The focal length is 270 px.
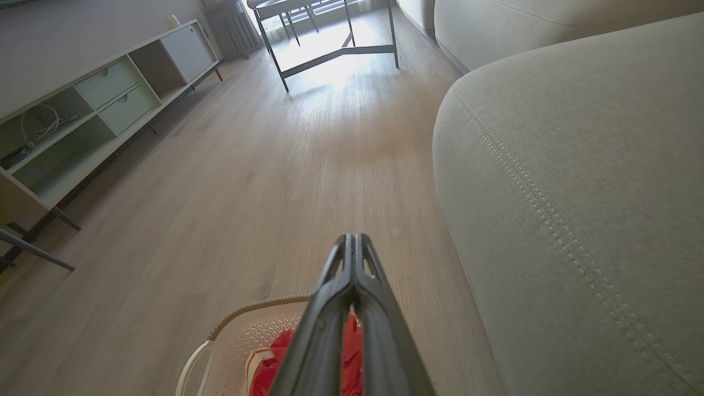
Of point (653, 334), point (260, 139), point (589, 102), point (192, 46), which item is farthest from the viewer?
point (192, 46)

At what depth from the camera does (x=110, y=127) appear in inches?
54.66

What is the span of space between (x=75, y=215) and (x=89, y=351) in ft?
3.302

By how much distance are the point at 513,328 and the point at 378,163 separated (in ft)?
2.193

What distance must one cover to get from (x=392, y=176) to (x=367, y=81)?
0.835 m

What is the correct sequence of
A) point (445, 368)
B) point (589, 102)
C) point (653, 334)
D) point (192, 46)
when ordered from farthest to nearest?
point (192, 46) → point (445, 368) → point (589, 102) → point (653, 334)

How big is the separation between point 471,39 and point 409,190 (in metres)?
0.596

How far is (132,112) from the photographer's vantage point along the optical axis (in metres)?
1.526

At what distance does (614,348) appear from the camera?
6.70 inches

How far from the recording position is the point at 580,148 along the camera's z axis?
22.7 centimetres

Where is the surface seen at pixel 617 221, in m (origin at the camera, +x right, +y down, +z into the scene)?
(0.183, 0.017, 0.180)

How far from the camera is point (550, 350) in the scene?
21.5 centimetres

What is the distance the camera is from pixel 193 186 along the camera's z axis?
1.153 metres

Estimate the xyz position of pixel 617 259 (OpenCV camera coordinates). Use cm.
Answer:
(17.6, 4.2, 17.3)

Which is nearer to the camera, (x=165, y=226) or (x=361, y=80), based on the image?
(x=165, y=226)

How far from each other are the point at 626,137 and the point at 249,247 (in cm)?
78.7

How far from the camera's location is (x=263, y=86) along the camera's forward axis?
6.488 ft

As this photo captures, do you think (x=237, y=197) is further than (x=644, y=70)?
Yes

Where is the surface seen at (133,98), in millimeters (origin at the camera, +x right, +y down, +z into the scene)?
(-1268, -569, 1540)

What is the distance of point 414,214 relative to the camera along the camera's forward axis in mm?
685

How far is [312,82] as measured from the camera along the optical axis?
5.654 feet

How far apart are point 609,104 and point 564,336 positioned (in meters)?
0.212

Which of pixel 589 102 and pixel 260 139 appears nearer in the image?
pixel 589 102
